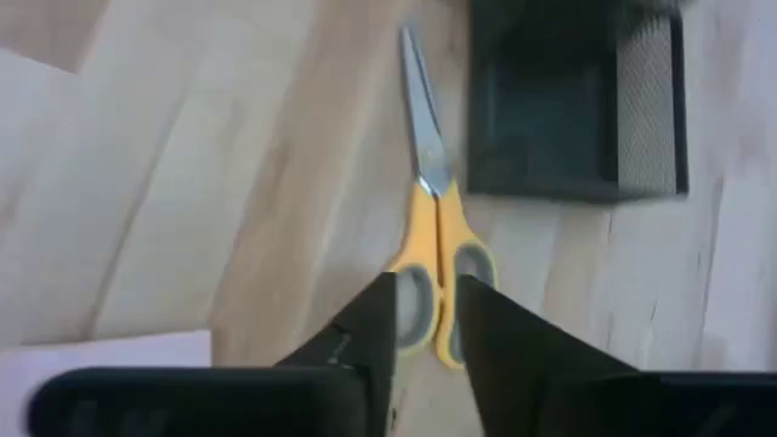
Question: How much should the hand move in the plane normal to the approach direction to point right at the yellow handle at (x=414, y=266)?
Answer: 0.3 cm right; 4.4 cm down

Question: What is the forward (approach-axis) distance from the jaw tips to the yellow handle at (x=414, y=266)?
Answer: 9.8 cm

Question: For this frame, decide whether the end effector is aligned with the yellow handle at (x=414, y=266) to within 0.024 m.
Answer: no

